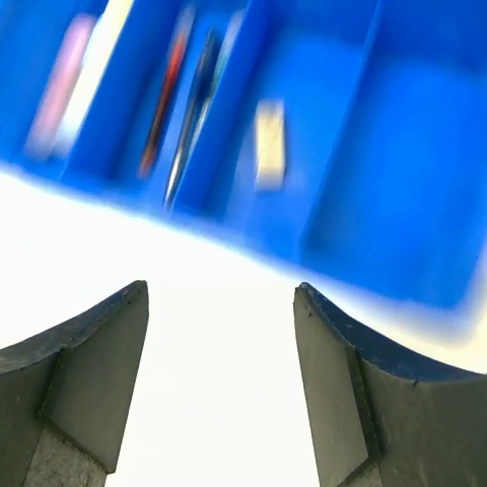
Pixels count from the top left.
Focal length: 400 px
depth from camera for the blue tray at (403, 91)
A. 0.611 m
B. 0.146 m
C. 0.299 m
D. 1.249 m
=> C
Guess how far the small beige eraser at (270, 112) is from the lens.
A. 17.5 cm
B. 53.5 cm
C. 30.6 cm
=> C
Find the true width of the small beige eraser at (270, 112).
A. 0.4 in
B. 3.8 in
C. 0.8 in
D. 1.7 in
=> C
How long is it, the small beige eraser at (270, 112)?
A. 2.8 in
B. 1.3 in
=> A
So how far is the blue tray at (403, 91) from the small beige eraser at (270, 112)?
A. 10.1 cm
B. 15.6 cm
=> A
